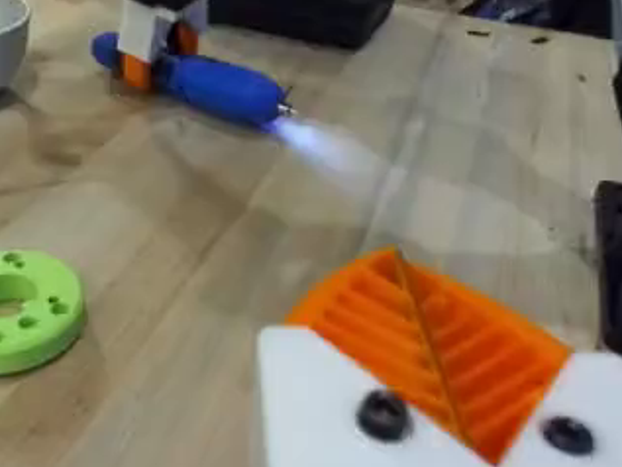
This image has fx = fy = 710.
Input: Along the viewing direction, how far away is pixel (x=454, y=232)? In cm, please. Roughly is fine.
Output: ~53 centimeters
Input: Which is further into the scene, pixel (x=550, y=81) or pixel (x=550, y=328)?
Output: Pixel (x=550, y=81)
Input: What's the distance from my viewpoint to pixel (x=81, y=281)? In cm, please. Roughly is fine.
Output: ~43 centimeters
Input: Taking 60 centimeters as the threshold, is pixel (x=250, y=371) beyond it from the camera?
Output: No
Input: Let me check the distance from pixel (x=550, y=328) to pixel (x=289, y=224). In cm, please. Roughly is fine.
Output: ~18 centimeters
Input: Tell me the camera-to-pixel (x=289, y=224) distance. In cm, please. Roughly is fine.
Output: ~51 centimeters
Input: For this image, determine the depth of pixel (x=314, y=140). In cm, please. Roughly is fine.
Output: ~62 centimeters
